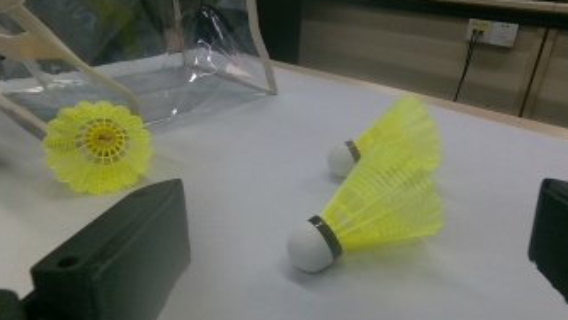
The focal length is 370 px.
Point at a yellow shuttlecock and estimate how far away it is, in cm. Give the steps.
Location: (97, 147)
Endpoints: (93, 105), (100, 193)
Span in pixels = sqrt((100 - 93)^2 + (193 - 105)^2) = 88 px
Actual span: about 6.1 cm
Depth = focal length * actual span / span in pixels = 370 * 6.1 / 88 = 25.6 cm
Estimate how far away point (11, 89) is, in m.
0.434
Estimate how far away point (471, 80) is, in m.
1.448
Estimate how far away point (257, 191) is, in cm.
27.1
